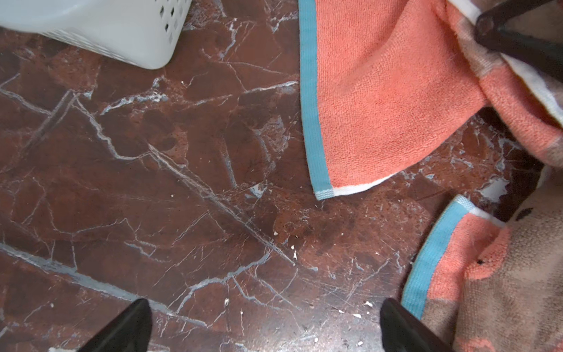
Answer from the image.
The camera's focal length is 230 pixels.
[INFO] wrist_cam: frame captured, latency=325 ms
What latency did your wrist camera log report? The log reported a latency of 325 ms.
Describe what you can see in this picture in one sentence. A crumpled coral and brown cloth with blue and white edging lies on a veined reddish-brown surface, with part of a white plastic-looking basket at the upper left.
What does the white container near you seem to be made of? It seems to be made of plastic.
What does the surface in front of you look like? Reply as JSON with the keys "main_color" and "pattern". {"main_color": "reddish brown", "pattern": "pale marble-like veins"}
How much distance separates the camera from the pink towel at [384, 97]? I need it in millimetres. roughly 178 mm
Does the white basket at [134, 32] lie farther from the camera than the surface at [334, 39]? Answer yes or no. no
